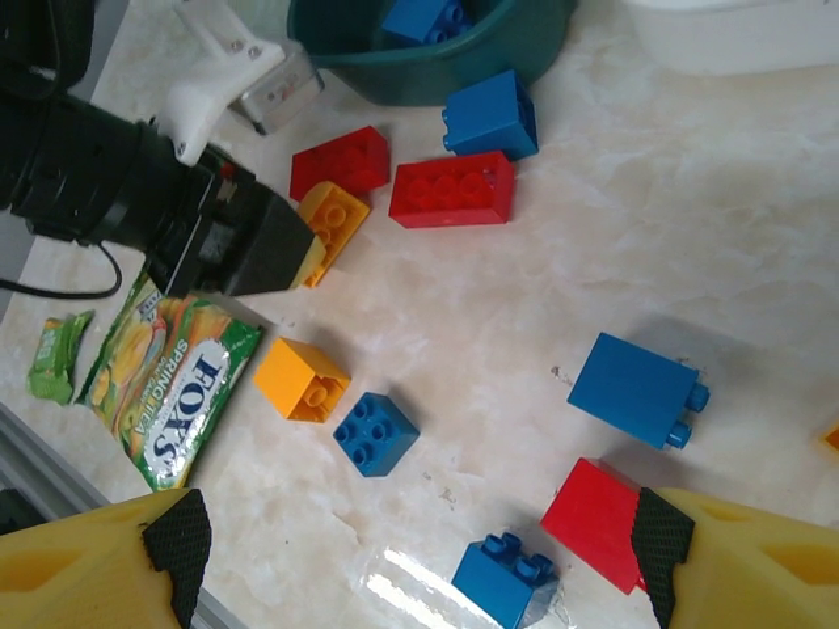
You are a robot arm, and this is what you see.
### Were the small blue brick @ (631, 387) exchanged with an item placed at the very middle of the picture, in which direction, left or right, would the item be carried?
right

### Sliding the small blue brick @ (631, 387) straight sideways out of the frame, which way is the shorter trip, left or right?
right

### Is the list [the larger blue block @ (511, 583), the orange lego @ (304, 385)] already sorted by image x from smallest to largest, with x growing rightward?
no

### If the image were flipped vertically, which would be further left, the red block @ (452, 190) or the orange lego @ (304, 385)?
the orange lego

